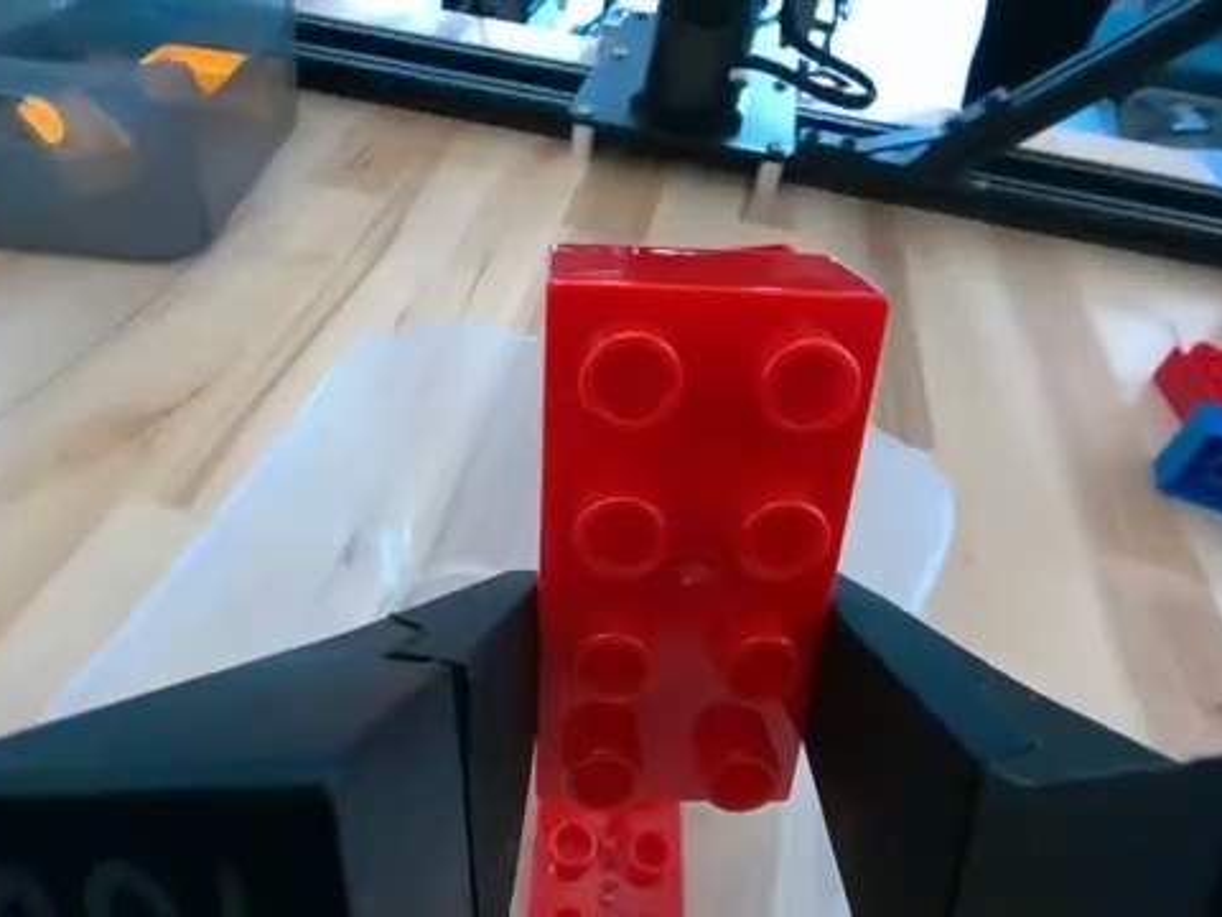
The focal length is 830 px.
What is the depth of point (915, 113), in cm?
53.3
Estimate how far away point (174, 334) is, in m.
0.32
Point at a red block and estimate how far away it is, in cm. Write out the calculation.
Location: (703, 520)
Opposite edges: (544, 526), (841, 533)
Apparent size = √((841 - 544)² + (533 - 526)²) = 297 px
True size ≈ 3.2 cm
Distance from the camera = focal length · true size / apparent size = 830 · 3.2 / 297 = 8.9 cm
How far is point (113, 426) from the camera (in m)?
0.28
